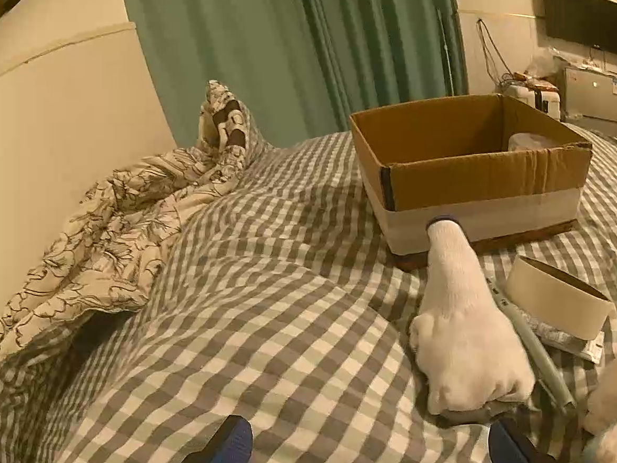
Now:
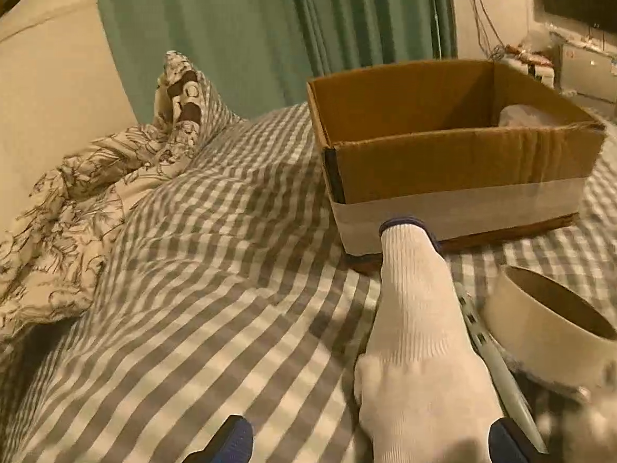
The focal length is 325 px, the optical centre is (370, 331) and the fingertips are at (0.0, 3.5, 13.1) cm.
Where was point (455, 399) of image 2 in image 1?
[492, 339]
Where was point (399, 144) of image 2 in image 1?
[435, 165]
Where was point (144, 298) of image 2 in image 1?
[226, 280]
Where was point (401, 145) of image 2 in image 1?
[436, 165]
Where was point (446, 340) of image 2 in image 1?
[481, 298]
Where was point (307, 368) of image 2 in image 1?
[364, 339]
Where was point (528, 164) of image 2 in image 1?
[532, 178]
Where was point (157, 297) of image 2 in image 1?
[240, 278]
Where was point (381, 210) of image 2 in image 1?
[421, 217]
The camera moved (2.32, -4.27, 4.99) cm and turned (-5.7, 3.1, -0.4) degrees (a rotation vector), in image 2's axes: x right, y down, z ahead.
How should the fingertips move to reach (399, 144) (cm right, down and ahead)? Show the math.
Match in image 1: (435, 165)
Lens distortion: too large to triangulate
Depth by eye ≈ 16.0 cm
Right of the camera ≈ 1.7 cm
Down from the camera ≈ -10.5 cm
Offset = (right, down, depth) - fingertips = (1.7, -10.5, 16.0) - (0.0, 3.5, 13.1) = (1.7, -14.0, 2.9) cm
Between the fingers? no
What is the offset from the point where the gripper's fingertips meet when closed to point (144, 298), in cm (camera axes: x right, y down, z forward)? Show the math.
Match in image 1: (226, 280)
Lens distortion: too large to triangulate
Depth by eye ≈ 17.8 cm
Right of the camera ≈ -15.1 cm
Down from the camera ≈ -2.2 cm
Offset = (right, down, depth) - fingertips = (-15.1, -2.2, 17.8) - (0.0, 3.5, 13.1) = (-15.1, -5.7, 4.7) cm
Between the fingers? no
